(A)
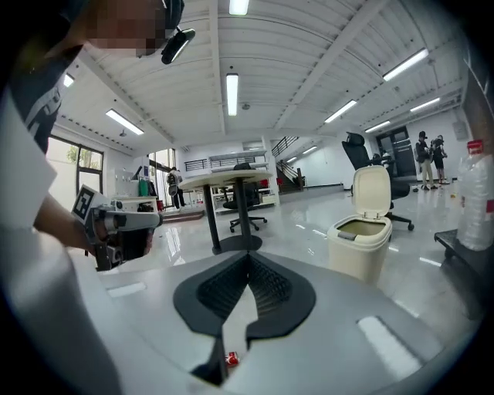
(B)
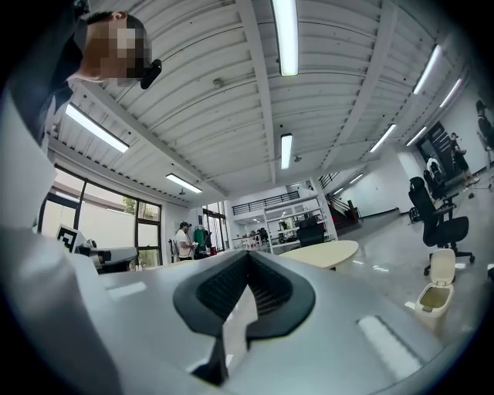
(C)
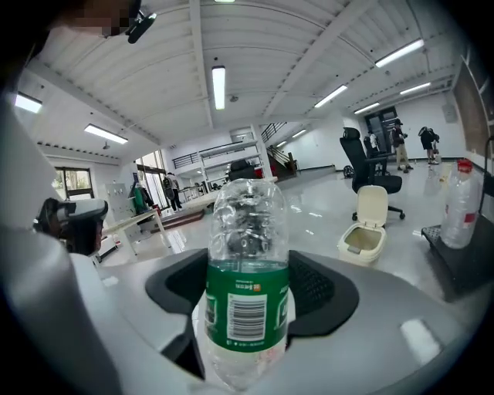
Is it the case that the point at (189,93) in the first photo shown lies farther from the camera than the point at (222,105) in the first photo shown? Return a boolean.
false

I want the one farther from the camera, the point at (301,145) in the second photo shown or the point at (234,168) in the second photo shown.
Probably the point at (234,168) in the second photo shown.

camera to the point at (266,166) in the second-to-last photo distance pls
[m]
The camera is 3.37 m from the point at (266,166) in the second-to-last photo.

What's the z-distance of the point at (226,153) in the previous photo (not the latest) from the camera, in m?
Somewhere near 2.55 m.

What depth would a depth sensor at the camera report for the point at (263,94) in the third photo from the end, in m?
2.32 m from the camera.

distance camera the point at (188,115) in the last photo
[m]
About 2.59 m.

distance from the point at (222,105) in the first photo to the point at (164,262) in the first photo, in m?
Close to 3.20 m.

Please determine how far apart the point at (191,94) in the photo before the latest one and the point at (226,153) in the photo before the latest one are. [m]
Approximately 1.45 m.

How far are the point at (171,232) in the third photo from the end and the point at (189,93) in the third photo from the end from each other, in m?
It's about 3.01 m.

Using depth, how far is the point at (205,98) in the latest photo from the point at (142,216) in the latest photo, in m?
~2.53 m

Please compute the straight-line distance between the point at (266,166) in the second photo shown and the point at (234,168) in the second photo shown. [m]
They're about 0.93 m apart.

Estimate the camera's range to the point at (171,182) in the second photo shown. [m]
Depth: 3.14 m.

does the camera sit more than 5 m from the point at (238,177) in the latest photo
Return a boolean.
false

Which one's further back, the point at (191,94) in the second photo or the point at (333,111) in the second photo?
The point at (333,111) in the second photo is further.

